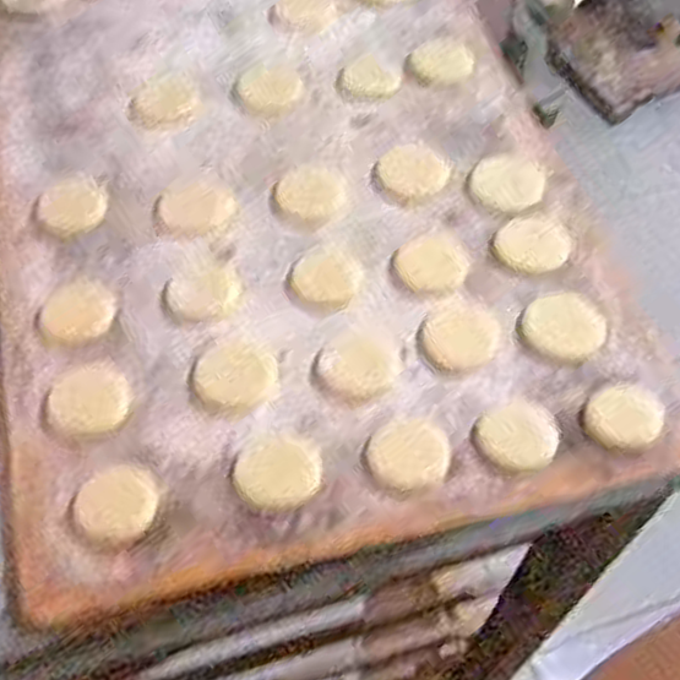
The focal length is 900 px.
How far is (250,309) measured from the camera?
620 millimetres

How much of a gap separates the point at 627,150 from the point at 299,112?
171.3 cm

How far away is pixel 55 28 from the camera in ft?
2.565

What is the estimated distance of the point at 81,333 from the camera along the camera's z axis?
0.609 m

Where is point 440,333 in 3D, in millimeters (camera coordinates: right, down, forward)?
(69, -4, 615)

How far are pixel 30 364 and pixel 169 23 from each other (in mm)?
360

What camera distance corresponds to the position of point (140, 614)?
0.521 m

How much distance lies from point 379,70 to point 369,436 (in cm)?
34.1

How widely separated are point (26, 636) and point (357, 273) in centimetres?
31.9

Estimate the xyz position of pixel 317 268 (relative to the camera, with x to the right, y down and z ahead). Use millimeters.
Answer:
(-16, -51, 642)

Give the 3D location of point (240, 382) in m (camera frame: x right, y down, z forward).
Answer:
(-0.065, 0.028, 0.589)

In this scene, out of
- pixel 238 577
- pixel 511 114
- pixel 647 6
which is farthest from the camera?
pixel 647 6

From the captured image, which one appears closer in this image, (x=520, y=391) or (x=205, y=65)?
(x=520, y=391)

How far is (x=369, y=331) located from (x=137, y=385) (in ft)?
0.523

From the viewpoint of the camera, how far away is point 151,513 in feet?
1.787

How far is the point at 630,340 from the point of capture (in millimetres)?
624

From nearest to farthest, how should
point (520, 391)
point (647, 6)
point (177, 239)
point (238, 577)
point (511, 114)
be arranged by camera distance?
point (238, 577) < point (520, 391) < point (177, 239) < point (511, 114) < point (647, 6)

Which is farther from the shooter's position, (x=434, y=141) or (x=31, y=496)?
(x=434, y=141)

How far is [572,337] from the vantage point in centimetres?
61.6

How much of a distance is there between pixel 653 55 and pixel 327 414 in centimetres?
194.1

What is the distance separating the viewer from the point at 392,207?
67.4 centimetres

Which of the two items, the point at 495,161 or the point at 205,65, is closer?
the point at 495,161

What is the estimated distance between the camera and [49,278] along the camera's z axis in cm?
63.7
